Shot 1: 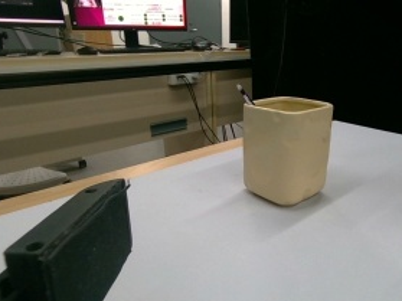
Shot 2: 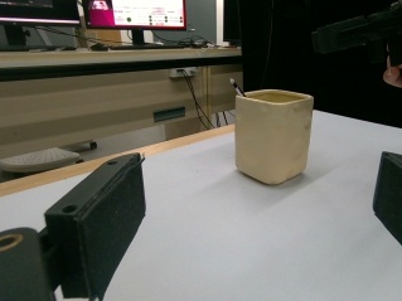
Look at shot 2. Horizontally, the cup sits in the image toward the right.
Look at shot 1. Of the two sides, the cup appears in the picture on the right.
